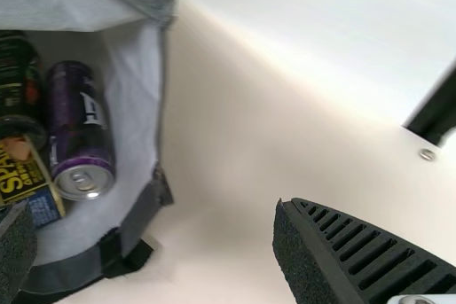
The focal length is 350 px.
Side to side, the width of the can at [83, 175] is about 0.056 m.
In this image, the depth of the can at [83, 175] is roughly 0.316 m.
